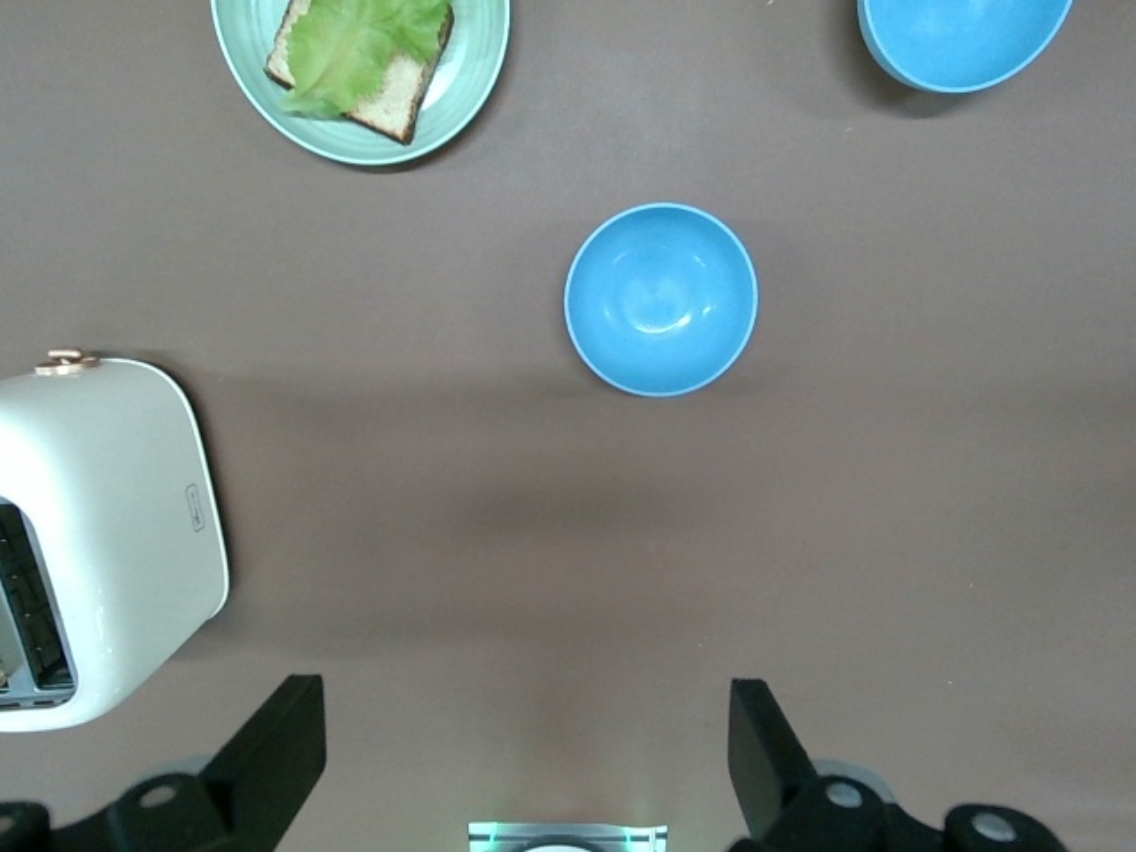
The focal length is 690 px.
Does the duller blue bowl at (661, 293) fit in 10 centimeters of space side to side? no
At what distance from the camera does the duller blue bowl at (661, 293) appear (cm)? I'd say 51.5 centimeters.
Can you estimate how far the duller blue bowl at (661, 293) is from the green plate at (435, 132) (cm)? roughly 19.9 centimeters
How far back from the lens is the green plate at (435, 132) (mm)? About 486 millimeters.
